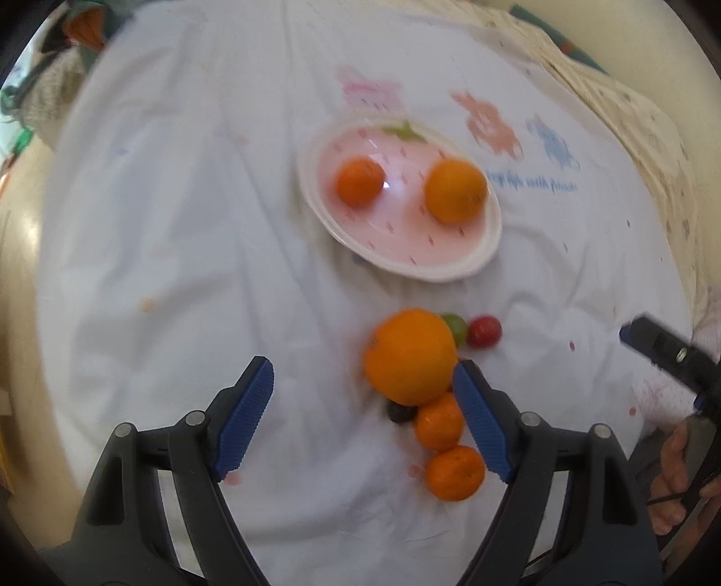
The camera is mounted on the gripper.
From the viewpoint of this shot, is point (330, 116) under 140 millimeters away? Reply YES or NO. NO
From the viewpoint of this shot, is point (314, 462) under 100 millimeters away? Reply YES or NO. NO
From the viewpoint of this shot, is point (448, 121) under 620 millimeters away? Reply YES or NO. YES
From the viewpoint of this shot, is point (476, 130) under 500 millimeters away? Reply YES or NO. YES
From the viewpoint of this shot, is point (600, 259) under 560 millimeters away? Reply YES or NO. YES
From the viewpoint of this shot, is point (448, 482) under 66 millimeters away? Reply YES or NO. NO
